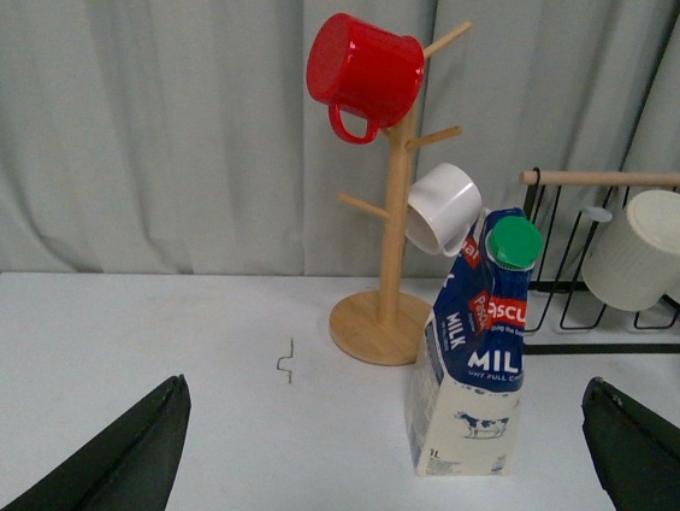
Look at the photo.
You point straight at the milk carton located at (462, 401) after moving 76 mm to the right and 157 mm down.
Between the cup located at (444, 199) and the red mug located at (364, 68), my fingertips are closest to the red mug.
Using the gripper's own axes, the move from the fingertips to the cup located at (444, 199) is 98 mm to the right, 94 mm down and 358 mm forward.
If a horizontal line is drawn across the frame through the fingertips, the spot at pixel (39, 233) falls above it.
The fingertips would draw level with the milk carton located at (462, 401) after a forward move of 154 mm.
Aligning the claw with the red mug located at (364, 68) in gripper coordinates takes 13 mm to the right and 29 mm up.
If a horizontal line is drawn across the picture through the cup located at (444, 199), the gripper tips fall below it.
